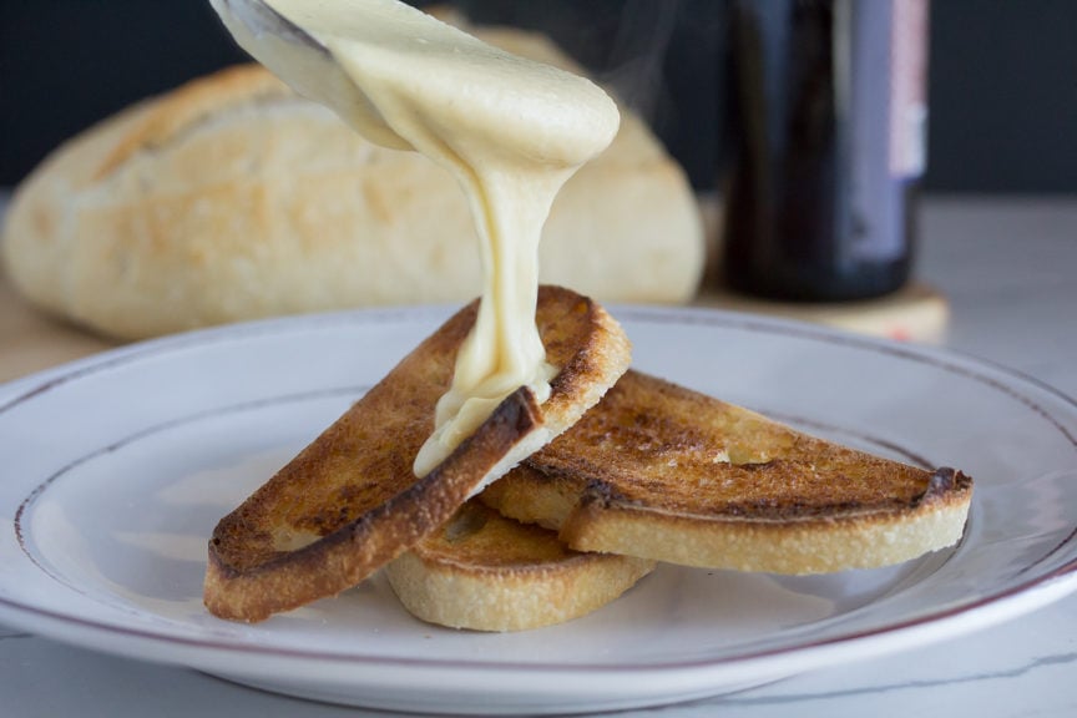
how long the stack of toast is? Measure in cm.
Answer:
~16.2 cm
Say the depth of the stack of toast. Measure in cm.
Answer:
~46.8 cm
